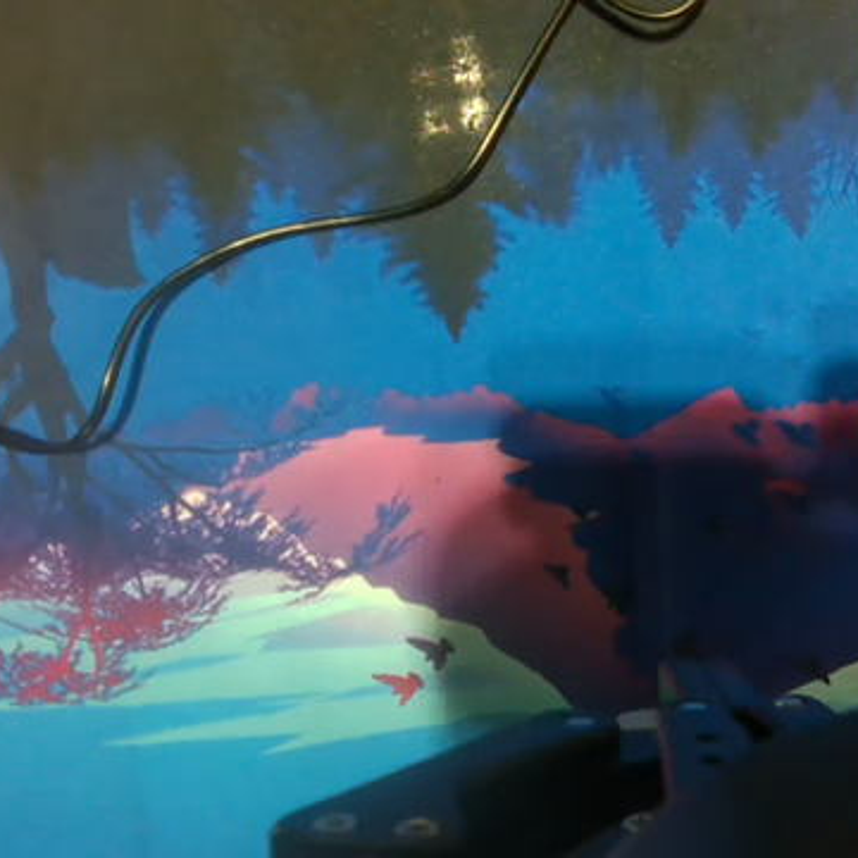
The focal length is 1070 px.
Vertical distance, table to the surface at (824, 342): 0.0cm
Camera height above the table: 41.3cm
